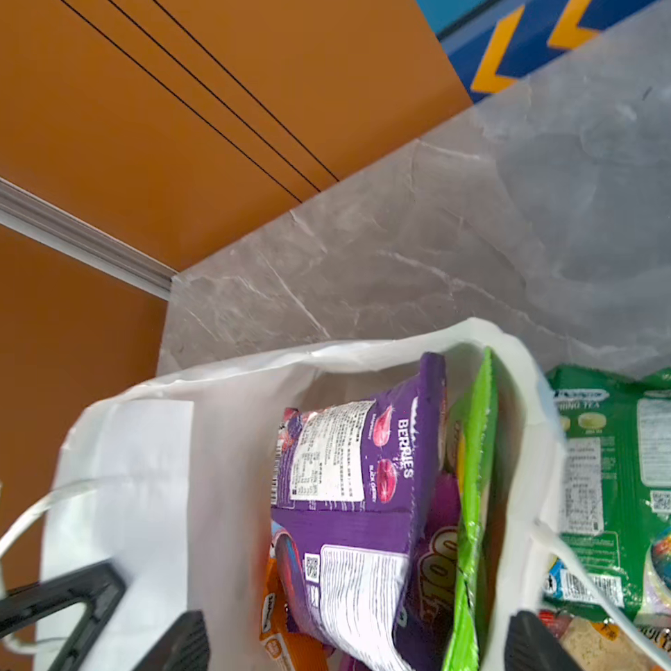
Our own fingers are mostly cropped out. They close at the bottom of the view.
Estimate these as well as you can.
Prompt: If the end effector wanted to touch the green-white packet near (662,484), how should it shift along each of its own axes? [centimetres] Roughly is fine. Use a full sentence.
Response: In the end effector's own frame, reaching the green-white packet near (662,484) takes a move of 19 cm right, 10 cm down and 16 cm forward.

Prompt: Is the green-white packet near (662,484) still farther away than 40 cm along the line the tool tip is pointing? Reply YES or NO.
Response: NO

